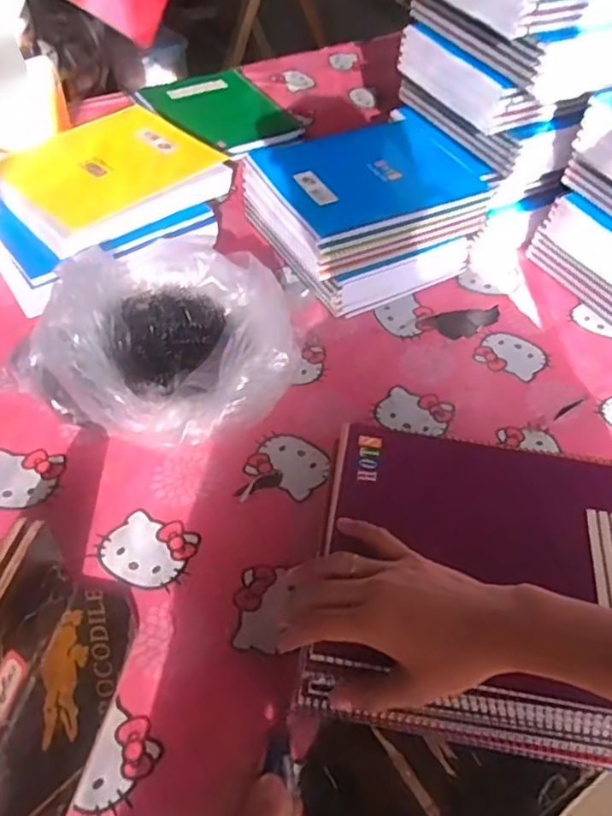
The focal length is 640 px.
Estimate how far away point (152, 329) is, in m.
0.655
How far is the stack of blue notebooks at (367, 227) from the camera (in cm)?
85.9
